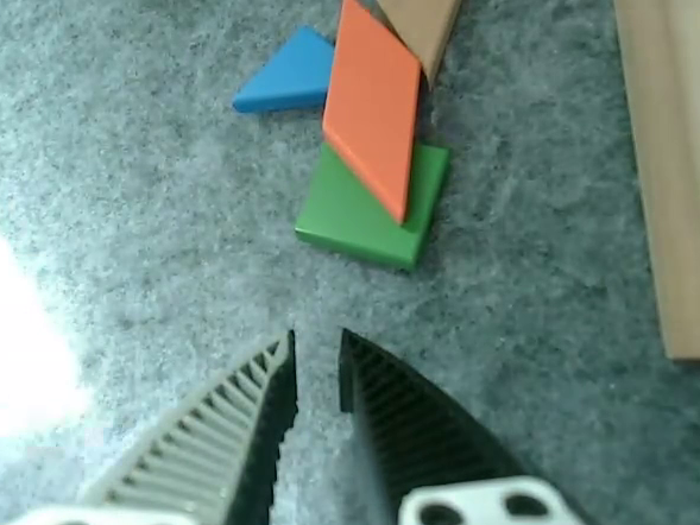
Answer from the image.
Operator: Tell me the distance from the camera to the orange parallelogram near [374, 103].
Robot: 0.144 m
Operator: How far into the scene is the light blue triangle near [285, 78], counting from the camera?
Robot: 0.151 m
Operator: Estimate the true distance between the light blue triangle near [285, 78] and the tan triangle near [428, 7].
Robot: 0.044 m
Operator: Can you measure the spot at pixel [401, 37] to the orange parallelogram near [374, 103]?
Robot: 0.022 m
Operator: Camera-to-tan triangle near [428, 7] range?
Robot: 0.149 m
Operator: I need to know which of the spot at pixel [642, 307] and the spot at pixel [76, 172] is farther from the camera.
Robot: The spot at pixel [76, 172]
